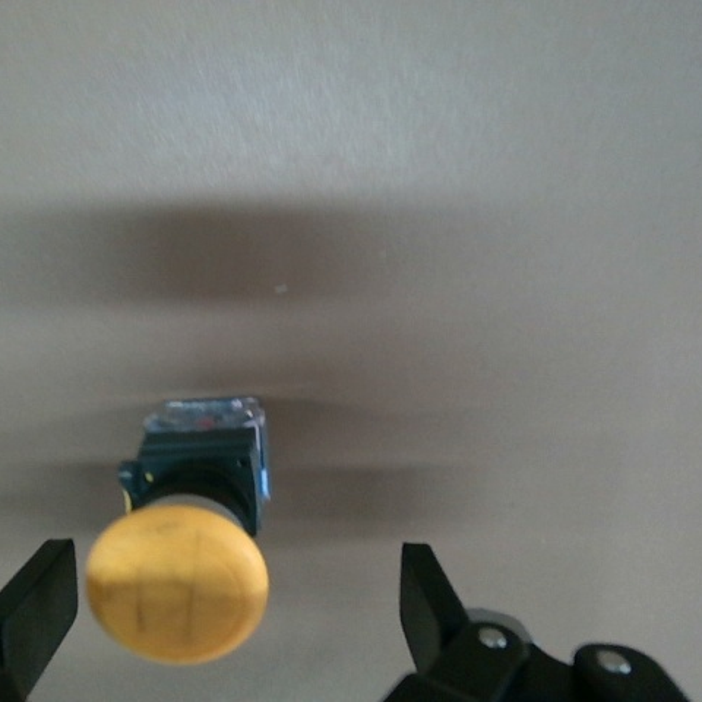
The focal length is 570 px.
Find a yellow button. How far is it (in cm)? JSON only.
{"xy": [176, 574], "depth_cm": 11.6}
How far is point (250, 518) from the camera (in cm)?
14.8
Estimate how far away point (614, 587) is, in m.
0.21
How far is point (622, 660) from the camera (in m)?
0.10
